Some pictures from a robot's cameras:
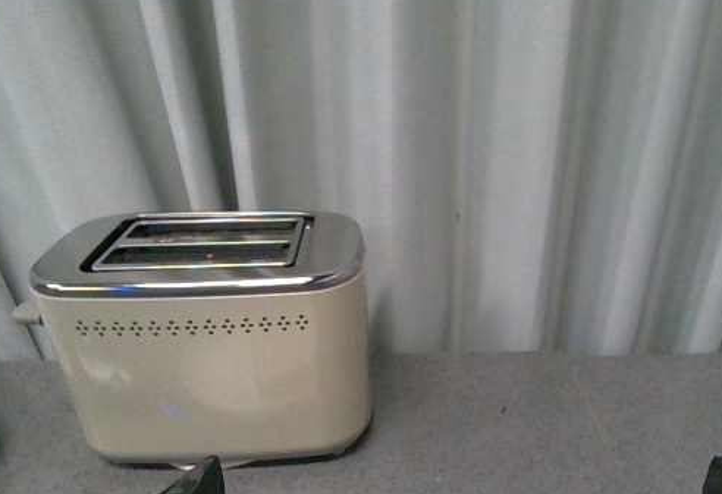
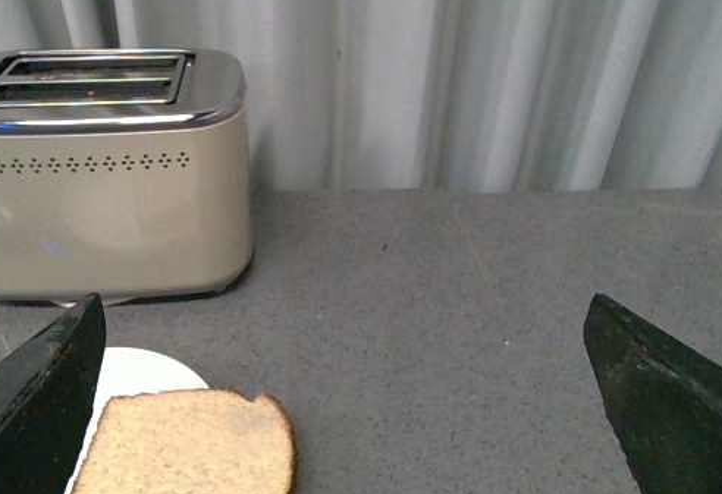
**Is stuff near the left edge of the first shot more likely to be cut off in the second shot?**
yes

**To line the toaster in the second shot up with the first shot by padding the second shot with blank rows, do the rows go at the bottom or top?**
top

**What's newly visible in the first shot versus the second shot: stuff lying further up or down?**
up

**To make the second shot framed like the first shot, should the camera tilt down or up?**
up

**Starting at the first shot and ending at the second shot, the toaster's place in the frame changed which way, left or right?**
left

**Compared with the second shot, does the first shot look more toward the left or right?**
left

